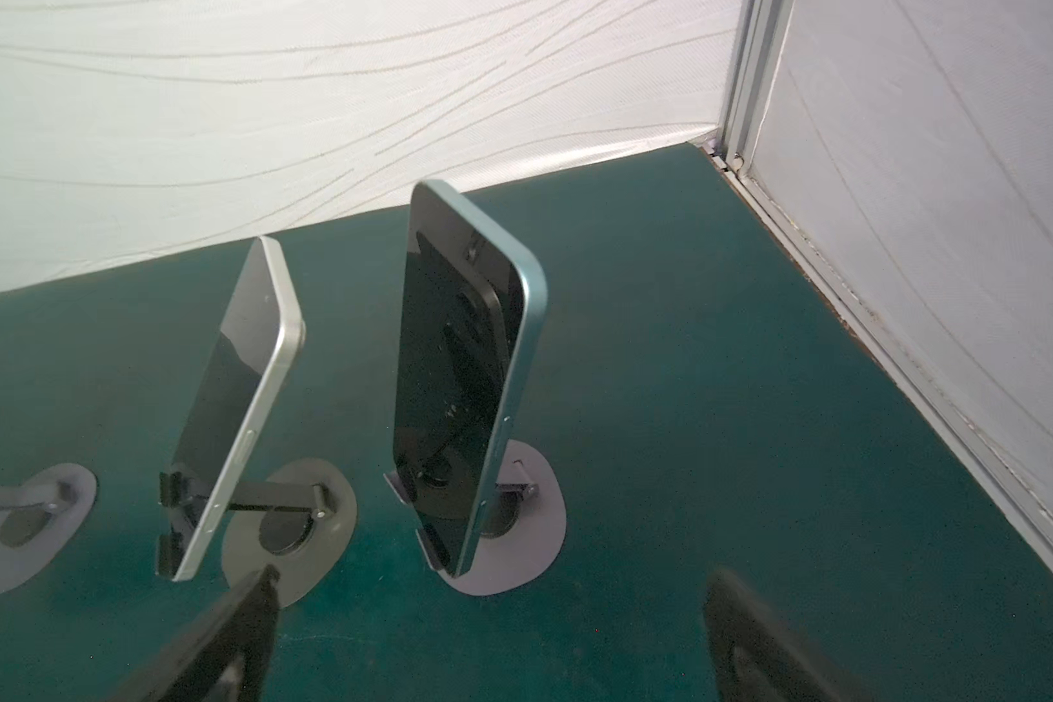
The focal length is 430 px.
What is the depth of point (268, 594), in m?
0.096
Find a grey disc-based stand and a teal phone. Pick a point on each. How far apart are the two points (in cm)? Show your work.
Grey disc-based stand: pixel (513, 557), depth ≈ 24.8 cm
Teal phone: pixel (475, 280), depth ≈ 15.0 cm
Gap in the image plane ≈ 13.4 cm
Depth gap = 24.8 − 15.0 = 9.8 cm
Straight-line distance = √(gap in the image plane² + depth gap²) = √(13.4² + 9.8²) = 16.6 cm
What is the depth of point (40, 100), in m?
0.432
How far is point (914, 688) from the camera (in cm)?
18.8
